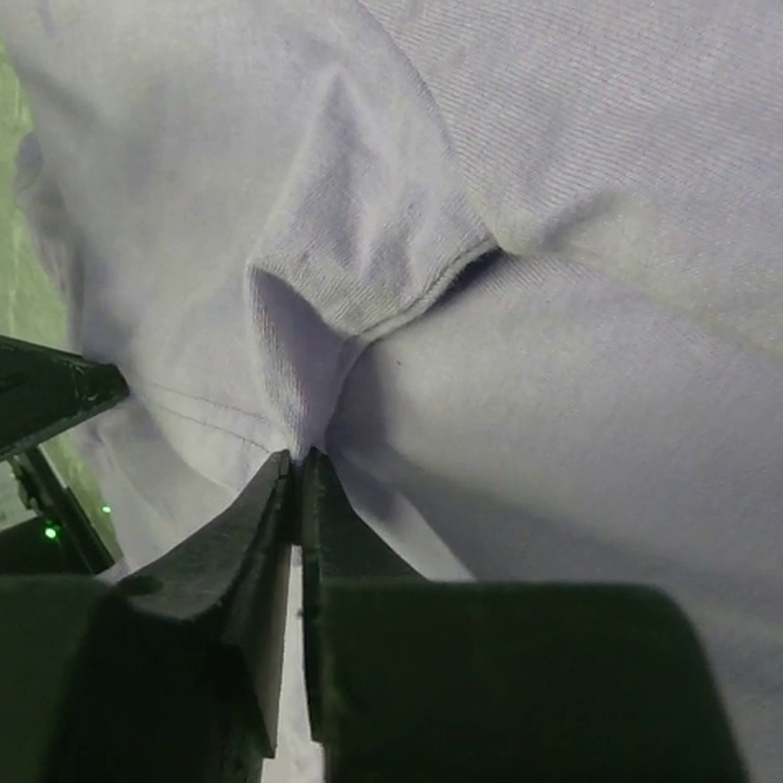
Right now, the cloth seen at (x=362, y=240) is 0.06m from the gripper tips.
